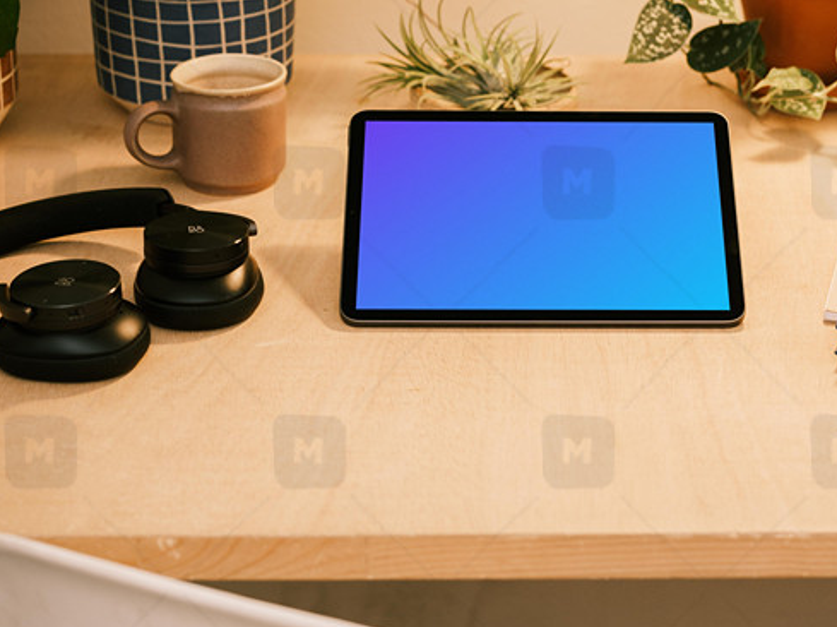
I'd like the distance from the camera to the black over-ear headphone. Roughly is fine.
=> 1.3 m
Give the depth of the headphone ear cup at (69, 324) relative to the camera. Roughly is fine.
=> 1.2 m
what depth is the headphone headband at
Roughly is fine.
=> 1.3 m
